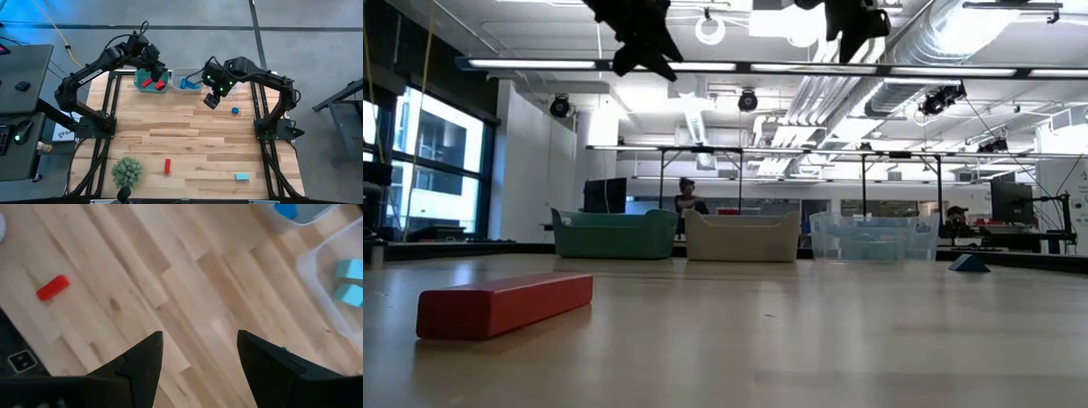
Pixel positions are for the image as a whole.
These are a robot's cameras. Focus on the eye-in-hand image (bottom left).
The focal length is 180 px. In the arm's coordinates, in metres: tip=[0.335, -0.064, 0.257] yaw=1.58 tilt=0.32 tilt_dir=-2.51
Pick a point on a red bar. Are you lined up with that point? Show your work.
Red bar: at (53, 287)
Going straight down, the gripper lands at: (215, 302)
Error right in the picture ≈ -0.353 m
Error up in the picture ≈ 0.030 m
Picture right, in the arm's axes = (cos(yaw), sin(yaw)) = (cos(1.58), sin(1.58)) = (-0.009, 1.000)
Picture up, in the arm's axes = (-sin(yaw), cos(yaw)) = (-1.000, -0.009)
Move = error right × picture right + error up × picture up = -0.353 × (-0.009, 1.000) + 0.030 × (-1.000, -0.009) = (-0.027, -0.353) m
New position = tip + move = (0.335, -0.064) + (-0.027, -0.353) = (0.308, -0.417) m
Length of the move = √((-0.027)² + (-0.353)²) = 0.354 m
Lined up (within 0.02 m)? 0.354 ≥ 0.02, so no
